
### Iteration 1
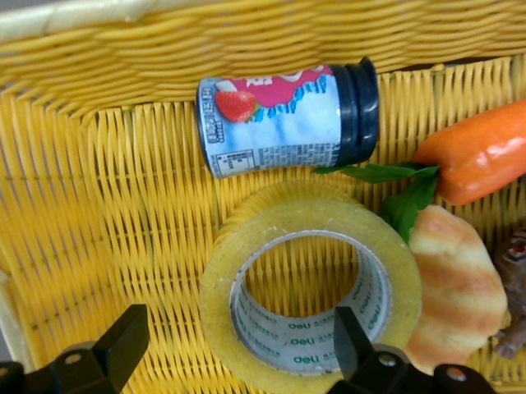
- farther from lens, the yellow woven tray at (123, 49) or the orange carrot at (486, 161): the orange carrot

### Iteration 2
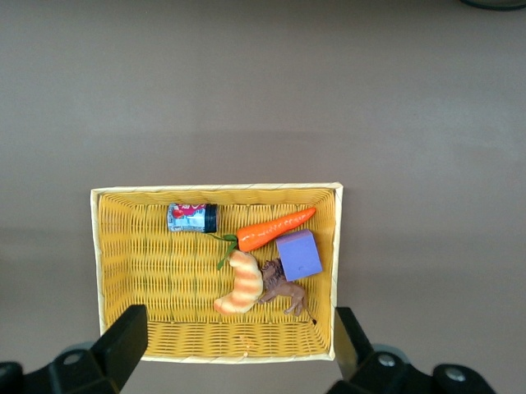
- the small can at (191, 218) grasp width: 42 millimetres
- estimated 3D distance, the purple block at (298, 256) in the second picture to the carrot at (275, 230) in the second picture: 58 millimetres
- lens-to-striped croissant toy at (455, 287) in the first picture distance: 174 millimetres
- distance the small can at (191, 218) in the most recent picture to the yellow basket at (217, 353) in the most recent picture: 227 millimetres
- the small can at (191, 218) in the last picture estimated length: 79 millimetres
